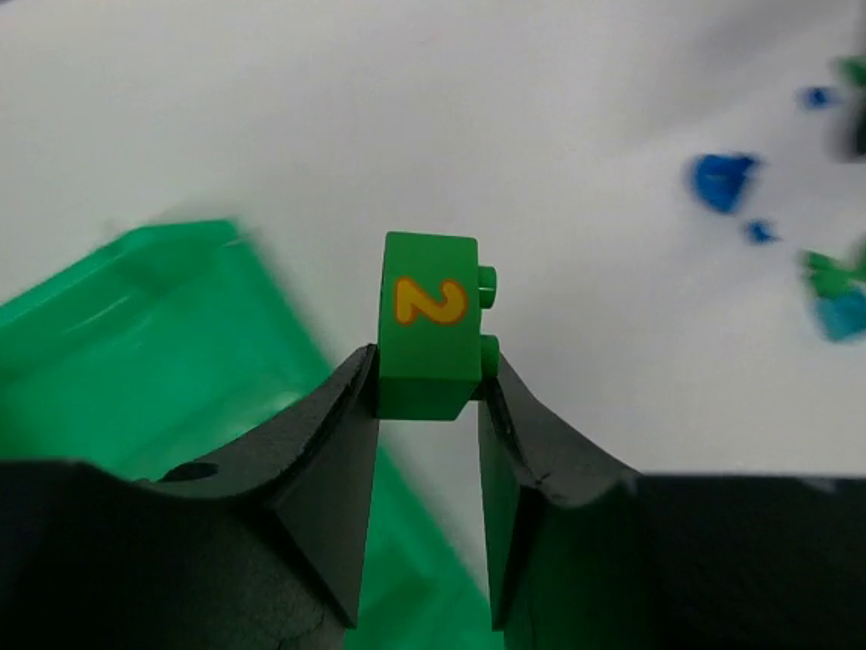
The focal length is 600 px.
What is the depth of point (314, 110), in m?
0.397
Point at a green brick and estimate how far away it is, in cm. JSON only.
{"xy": [428, 321], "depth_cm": 12.0}
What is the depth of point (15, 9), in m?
0.378
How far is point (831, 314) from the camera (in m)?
0.415
